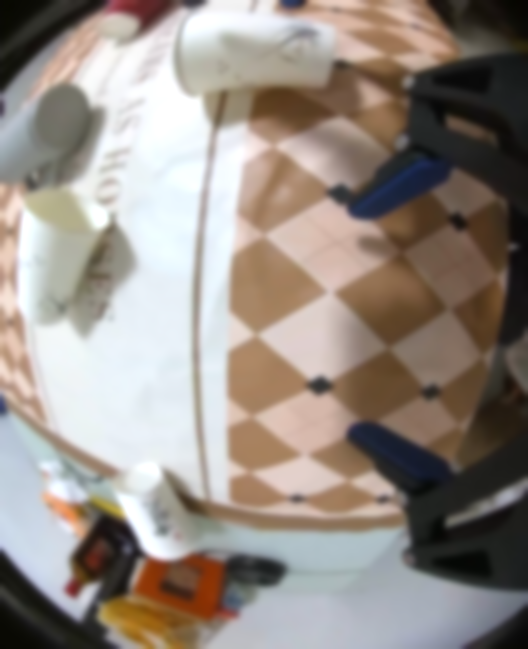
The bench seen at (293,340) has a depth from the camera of 15.0 cm.
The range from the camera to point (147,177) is 13.7 cm.
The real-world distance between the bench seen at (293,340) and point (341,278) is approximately 4.7 cm.
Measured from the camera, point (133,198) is 14.1 cm away.
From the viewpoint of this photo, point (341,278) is 14.0 cm away.
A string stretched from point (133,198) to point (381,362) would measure 20.3 cm.
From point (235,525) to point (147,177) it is 33.0 cm.
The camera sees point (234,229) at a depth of 14.0 cm.
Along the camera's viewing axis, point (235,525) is 20.1 cm out.
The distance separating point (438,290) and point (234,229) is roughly 13.3 cm.
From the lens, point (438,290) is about 13.4 cm away.
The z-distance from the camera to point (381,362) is 14.7 cm.
